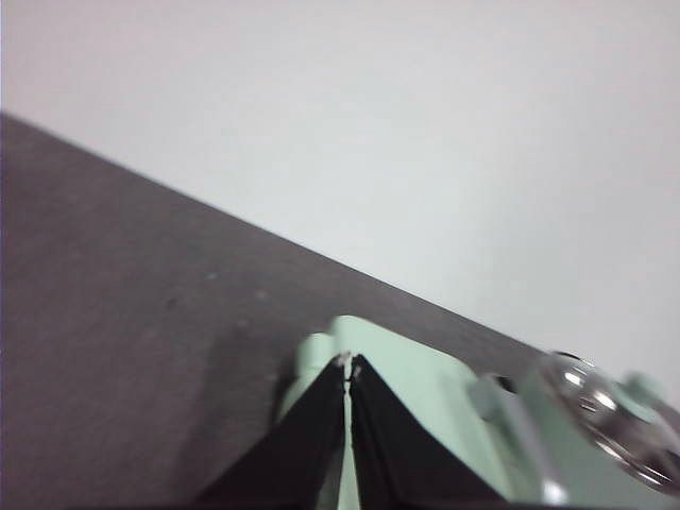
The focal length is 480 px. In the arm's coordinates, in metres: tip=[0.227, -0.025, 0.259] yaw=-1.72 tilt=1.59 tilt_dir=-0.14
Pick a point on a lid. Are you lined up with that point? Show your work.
Lid: pixel (614, 413)
Going straight down, the gripper lands: below the picture
Error right in the picture ~ 0.304 m
Error up in the picture ~ 0.255 m
Picture right, in the arm's axes = (cos(yaw), sin(yaw)) = (cos(-1.72), sin(-1.72)) = (-0.149, -0.989)
Picture up, in the arm's axes = (-sin(yaw), cos(yaw)) = (0.989, -0.149)
Move = error right * picture right + error up * picture up = 0.304 * (-0.149, -0.989) + 0.255 * (0.989, -0.149) = (0.207, -0.339) m
Target = tip + move = (0.227, -0.025) + (0.207, -0.339) = (0.434, -0.364) m
Length of the move = sqrt(0.207**2 + (-0.339)**2) = 0.397 m
Lined up (within 0.02 m)? 0.397 >= 0.02, so no
